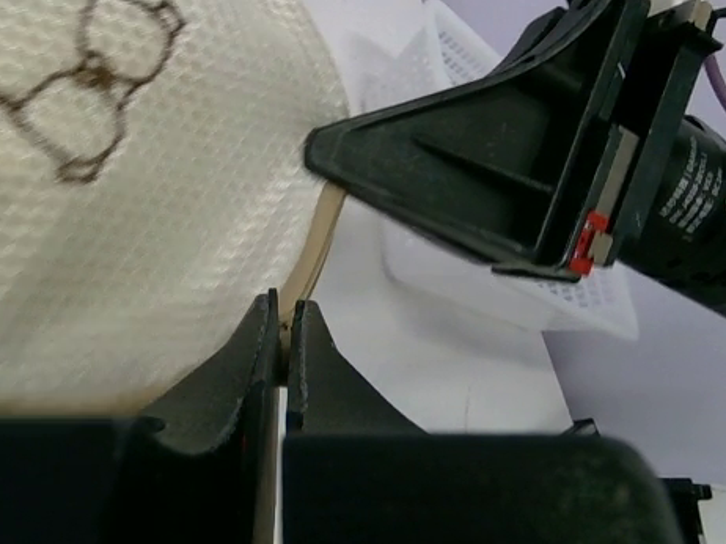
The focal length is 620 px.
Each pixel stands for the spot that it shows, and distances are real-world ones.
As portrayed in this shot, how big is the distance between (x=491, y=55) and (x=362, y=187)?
46.3cm

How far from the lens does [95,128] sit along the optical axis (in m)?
0.136

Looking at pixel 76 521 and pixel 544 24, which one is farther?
pixel 544 24

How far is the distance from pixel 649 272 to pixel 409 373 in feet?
0.890

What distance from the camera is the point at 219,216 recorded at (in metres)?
0.158

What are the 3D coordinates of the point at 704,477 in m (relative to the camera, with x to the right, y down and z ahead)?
(0.372, 0.223, 0.711)

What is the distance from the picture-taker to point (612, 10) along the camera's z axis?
0.678ft

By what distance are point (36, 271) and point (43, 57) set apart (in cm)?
4.9

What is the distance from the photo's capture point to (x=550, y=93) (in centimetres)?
20.9

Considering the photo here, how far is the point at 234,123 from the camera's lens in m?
0.164

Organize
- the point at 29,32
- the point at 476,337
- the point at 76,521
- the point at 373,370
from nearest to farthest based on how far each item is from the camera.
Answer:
the point at 76,521 < the point at 29,32 < the point at 373,370 < the point at 476,337

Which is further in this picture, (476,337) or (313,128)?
(476,337)

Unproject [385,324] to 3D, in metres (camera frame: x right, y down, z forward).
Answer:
(0.017, 0.041, 0.491)

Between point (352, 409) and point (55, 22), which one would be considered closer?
point (352, 409)

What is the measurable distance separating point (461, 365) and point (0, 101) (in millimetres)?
488

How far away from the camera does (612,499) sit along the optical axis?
0.107 ft

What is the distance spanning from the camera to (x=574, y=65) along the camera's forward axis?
0.680ft

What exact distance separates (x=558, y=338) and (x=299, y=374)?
2.430ft

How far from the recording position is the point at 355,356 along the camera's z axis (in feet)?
1.473

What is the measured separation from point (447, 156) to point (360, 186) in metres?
0.031

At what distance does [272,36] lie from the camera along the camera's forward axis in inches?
7.01

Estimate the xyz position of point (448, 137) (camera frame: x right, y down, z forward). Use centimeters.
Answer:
(2.8, -4.4, 20.2)

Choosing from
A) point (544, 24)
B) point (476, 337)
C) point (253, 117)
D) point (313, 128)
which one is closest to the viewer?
point (253, 117)
